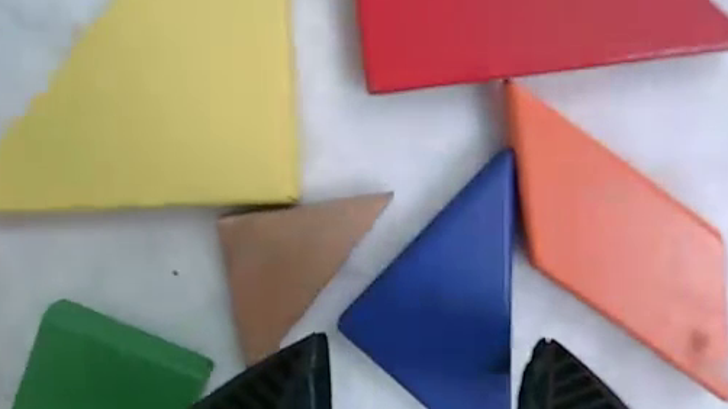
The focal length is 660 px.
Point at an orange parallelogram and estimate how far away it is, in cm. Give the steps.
Pixel: (618, 240)
Endpoints: (579, 298), (659, 185)
Span in the image = √((659 - 579)² + (298 - 185)²) = 138 px
Physical span ≈ 2.5 cm
Distance = focal length · physical span / span in the image = 660 · 2.5 / 138 = 12.0 cm
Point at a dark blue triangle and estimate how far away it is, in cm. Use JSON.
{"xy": [450, 314], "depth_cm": 13.1}
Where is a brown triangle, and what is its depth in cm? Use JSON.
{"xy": [292, 264], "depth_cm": 13.3}
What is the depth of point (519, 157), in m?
0.123
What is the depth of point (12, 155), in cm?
13.1
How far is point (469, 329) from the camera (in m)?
0.132
